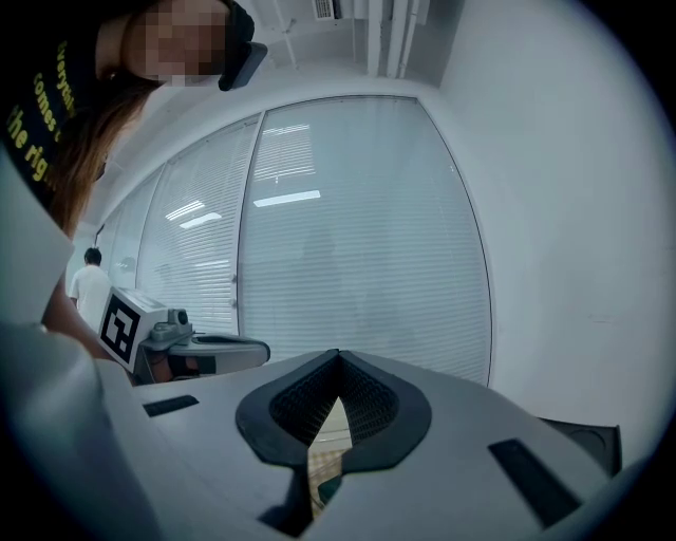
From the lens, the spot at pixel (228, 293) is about 60 centimeters away.
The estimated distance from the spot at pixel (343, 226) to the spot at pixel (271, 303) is 42 centimeters.
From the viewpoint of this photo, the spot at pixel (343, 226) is 63 centimeters away.
